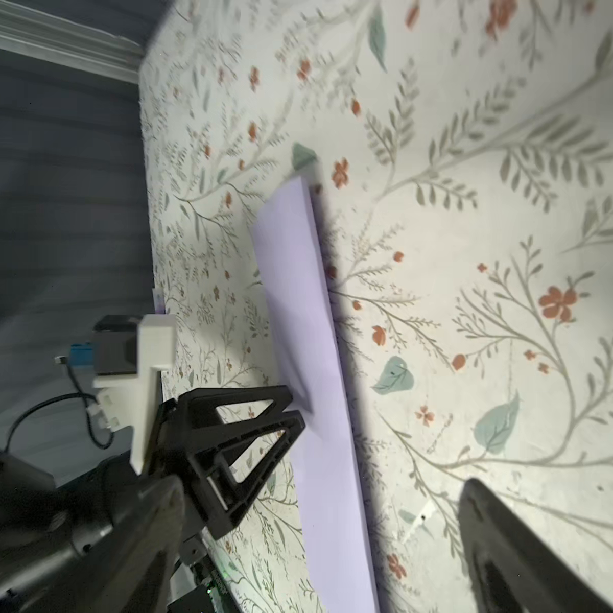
<question>State whether the paper at 285,237 appears left or right of the gripper.
Options: right | left</question>
<answer>left</answer>
<question>The paper at 285,237 — how far ahead of the fingertips along the approach axis?
Options: 103 mm | 145 mm | 205 mm | 291 mm</question>
<answer>205 mm</answer>
